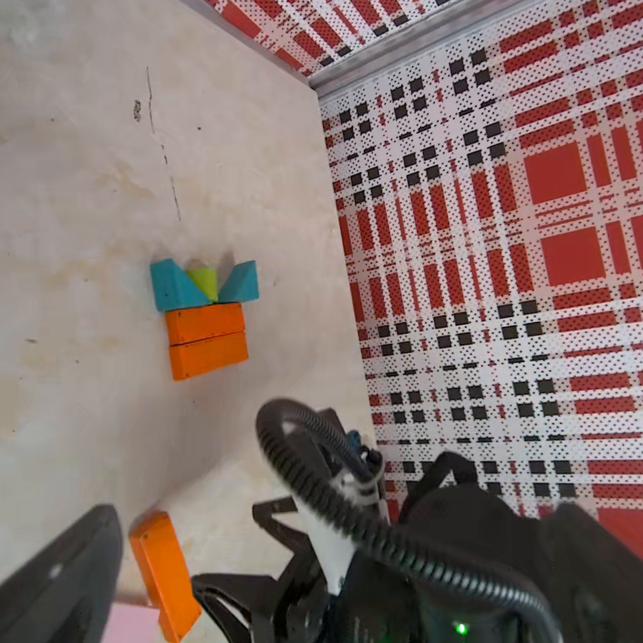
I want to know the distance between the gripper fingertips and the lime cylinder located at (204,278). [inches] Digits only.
14.0
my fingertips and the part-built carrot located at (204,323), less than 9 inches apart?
no
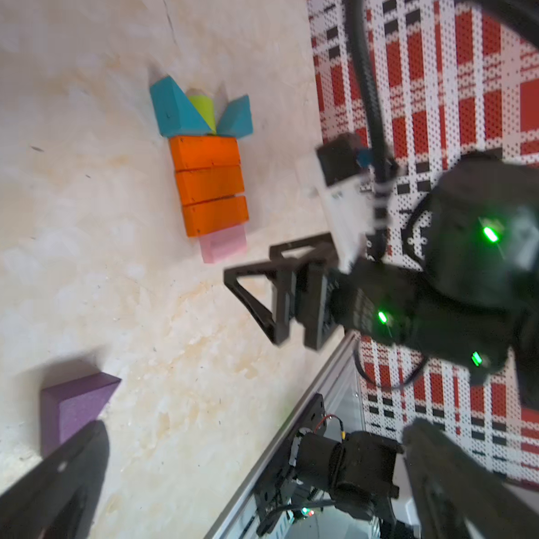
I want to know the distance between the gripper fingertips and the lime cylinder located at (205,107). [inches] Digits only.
11.4
